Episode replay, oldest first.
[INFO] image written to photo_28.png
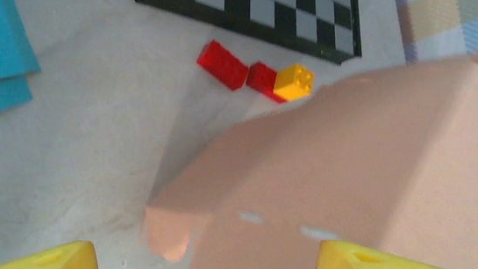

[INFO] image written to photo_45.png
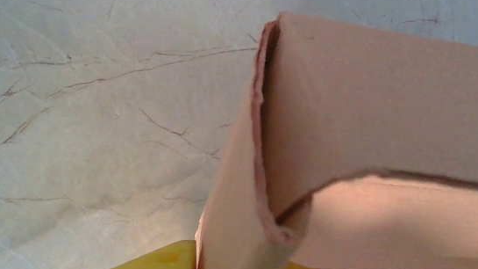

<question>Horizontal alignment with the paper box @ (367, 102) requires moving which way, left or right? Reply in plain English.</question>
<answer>In the photo, the paper box @ (367, 102) is found to the right of the gripper.</answer>
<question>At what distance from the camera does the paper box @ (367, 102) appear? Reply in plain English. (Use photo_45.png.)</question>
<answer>The distance from the camera to the paper box @ (367, 102) is 5.3 centimeters.</answer>
